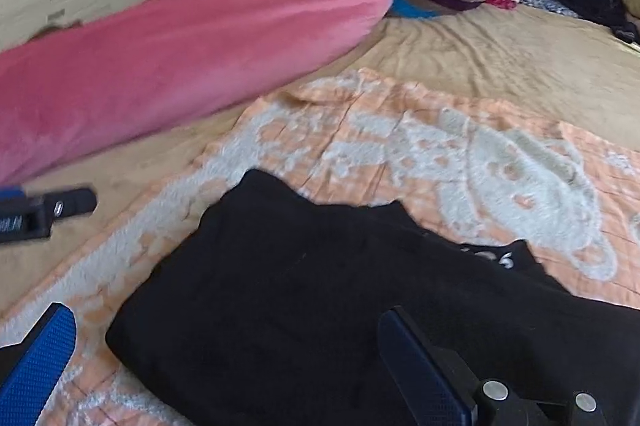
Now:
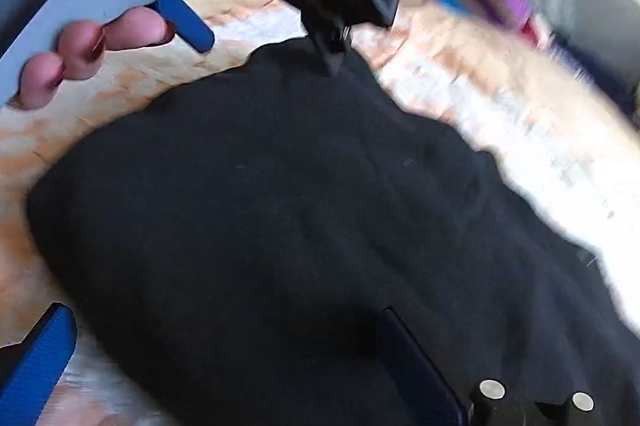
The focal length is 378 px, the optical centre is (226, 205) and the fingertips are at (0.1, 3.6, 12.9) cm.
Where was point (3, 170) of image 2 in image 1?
[90, 320]
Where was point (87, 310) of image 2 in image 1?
[149, 383]
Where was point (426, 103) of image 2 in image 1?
[361, 171]
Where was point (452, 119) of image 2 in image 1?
[383, 177]
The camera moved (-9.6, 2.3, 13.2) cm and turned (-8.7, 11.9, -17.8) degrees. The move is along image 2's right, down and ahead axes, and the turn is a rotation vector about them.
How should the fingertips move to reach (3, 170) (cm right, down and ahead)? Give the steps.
Match in image 1: (90, 320)
Lens distortion: too large to triangulate
Depth ≈ 15.3 cm
Right of the camera ≈ -10.4 cm
Down from the camera ≈ -1.6 cm
Offset = (right, down, depth) - fingertips = (-10.4, -1.6, 15.3) - (0.1, 3.6, 12.9) = (-10.5, -5.2, 2.4) cm
Between the fingers? no
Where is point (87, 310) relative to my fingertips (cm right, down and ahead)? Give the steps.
Match in image 1: (149, 383)
Lens distortion: too large to triangulate
Depth ≈ 11.1 cm
Right of the camera ≈ -4.4 cm
Down from the camera ≈ 3.3 cm
Offset = (right, down, depth) - fingertips = (-4.4, 3.3, 11.1) - (0.1, 3.6, 12.9) = (-4.5, -0.3, -1.8) cm
Between the fingers? maybe
